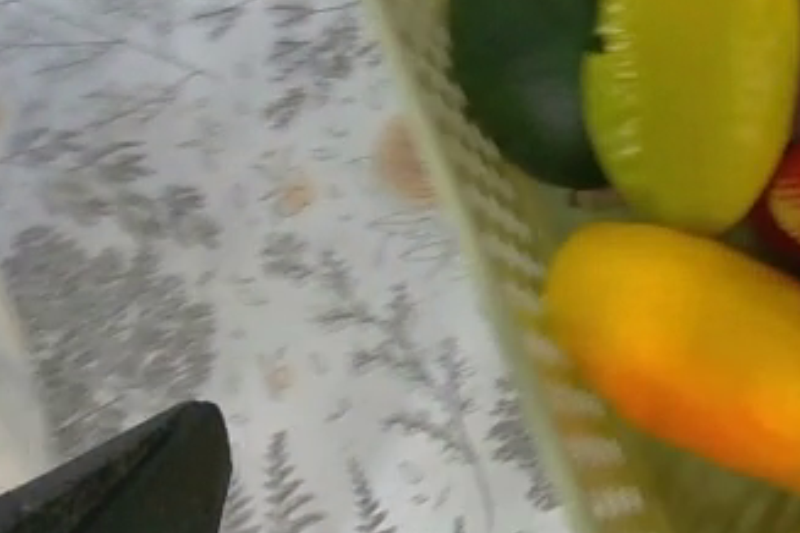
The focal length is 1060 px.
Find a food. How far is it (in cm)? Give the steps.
Location: (715, 353)
Edge pixels: (664, 441), (739, 253)
Apparent size = √((739 - 664)² + (441 - 253)²) = 202 px
Real size ≈ 5.4 cm
Distance = focal length × real size / apparent size = 1060 × 5.4 / 202 = 28.3 cm
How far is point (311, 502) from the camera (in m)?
0.361
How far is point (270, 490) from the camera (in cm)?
36.6
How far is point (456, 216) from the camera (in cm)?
27.5
